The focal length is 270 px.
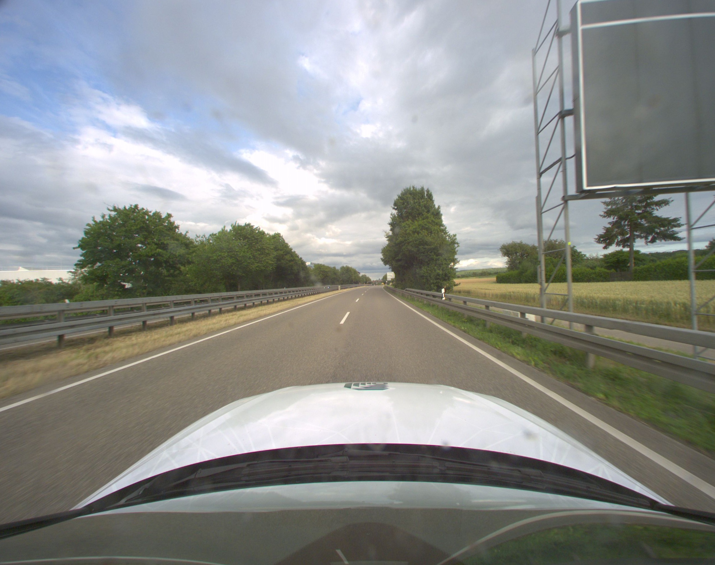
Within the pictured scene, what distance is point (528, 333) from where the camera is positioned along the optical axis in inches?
233

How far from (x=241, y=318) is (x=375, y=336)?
677 centimetres

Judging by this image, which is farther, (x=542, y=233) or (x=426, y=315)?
(x=426, y=315)

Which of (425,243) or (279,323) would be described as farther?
(425,243)

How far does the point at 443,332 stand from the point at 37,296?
61.6m

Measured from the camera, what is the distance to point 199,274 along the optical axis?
3473cm

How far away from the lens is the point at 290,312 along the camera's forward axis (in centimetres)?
1398

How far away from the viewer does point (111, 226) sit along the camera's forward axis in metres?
24.2

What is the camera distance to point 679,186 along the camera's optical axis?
16.8 ft

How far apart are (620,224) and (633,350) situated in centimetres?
4452

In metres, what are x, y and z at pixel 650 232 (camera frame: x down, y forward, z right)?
(-6.31, 35.64, 38.35)

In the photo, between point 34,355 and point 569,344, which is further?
point 34,355

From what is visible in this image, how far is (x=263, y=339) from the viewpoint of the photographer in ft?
24.0

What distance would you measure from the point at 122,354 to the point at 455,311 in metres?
11.7

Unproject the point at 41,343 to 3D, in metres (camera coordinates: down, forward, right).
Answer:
(1.77, 7.67, -9.21)

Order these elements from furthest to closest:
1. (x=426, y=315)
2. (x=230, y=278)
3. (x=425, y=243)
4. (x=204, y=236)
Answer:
(x=230, y=278) → (x=204, y=236) → (x=425, y=243) → (x=426, y=315)

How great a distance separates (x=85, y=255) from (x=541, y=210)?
3483 cm

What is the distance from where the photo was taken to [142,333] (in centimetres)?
930

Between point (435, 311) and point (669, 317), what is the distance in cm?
995

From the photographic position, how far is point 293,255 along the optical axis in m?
57.1

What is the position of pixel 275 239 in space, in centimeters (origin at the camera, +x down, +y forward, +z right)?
(-835, 5402, -1757)

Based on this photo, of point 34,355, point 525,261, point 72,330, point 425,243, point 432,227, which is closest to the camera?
point 34,355

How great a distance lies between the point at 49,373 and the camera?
15.0 feet
